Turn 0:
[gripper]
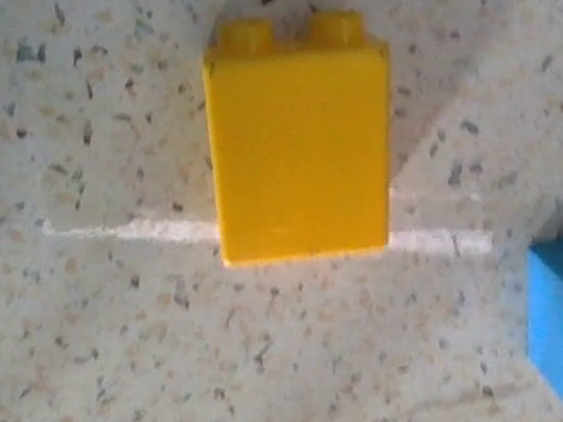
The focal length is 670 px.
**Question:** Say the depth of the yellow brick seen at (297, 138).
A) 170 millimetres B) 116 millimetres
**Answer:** B

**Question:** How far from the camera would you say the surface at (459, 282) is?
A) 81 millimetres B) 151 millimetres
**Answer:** B

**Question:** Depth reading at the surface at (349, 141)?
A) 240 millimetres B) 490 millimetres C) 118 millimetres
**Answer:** C

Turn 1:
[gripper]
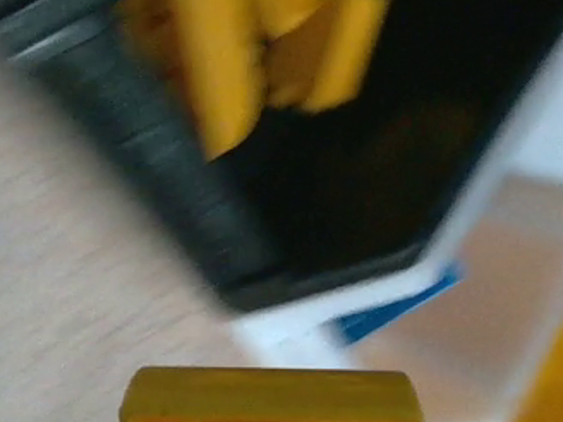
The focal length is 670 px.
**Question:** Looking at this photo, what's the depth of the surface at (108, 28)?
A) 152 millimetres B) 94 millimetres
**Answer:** A

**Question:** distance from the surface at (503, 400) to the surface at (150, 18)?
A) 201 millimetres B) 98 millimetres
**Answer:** A

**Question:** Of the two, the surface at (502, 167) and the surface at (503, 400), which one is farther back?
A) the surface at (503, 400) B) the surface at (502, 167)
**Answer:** A

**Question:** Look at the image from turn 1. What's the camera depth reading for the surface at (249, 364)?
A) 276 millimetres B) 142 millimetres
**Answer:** A

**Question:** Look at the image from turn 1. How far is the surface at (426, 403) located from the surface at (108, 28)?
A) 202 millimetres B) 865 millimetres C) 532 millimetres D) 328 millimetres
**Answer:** A

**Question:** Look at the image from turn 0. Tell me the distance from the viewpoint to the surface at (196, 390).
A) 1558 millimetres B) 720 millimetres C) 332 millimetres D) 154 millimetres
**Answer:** D

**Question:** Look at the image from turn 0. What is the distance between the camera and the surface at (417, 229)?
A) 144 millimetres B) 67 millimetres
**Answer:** A

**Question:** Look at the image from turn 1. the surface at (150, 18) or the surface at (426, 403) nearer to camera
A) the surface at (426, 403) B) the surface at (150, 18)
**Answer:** B

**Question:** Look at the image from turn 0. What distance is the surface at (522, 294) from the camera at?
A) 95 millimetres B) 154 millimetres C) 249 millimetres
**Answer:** B

